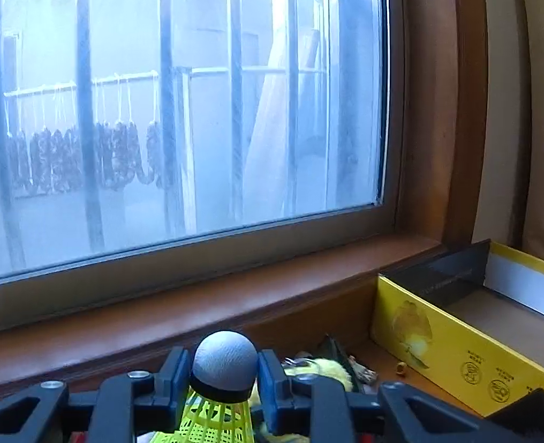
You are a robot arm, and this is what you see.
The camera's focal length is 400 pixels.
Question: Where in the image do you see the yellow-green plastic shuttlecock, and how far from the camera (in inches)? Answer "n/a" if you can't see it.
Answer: (220, 428), 5.2 inches

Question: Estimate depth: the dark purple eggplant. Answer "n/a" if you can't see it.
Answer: n/a

